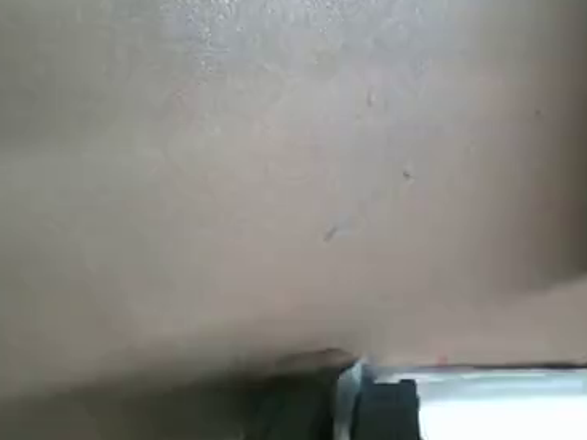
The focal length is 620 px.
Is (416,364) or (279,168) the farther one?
(416,364)

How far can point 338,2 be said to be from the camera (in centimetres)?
14.6

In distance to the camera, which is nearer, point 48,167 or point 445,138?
point 48,167

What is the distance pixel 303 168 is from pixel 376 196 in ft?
0.07

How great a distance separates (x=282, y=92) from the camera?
0.15 m

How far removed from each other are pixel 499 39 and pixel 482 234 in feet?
0.18

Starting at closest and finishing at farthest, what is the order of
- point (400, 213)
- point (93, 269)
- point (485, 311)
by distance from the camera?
1. point (93, 269)
2. point (400, 213)
3. point (485, 311)

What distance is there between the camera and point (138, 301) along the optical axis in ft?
0.50

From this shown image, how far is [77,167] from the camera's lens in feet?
0.46

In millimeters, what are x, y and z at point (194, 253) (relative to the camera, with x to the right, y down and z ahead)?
(-23, 8, 153)

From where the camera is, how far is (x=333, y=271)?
166 millimetres

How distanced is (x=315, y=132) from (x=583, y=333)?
12.6cm

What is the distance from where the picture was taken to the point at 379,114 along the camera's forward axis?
15.8 cm

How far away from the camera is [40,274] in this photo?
143 mm

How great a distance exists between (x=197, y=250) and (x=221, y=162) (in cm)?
2.2

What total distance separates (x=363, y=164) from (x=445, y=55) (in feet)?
0.12

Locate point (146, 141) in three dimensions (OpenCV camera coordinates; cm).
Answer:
(-3.2, -1.7, 14.2)

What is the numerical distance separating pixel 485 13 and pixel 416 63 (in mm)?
24

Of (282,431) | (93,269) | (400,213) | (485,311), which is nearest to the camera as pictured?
(282,431)

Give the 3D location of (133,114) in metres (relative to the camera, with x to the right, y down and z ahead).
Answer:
(-0.034, -0.023, 0.139)

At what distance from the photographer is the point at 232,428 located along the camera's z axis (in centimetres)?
17.0

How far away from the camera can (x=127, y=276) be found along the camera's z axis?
149 mm

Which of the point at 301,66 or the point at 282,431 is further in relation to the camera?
the point at 301,66
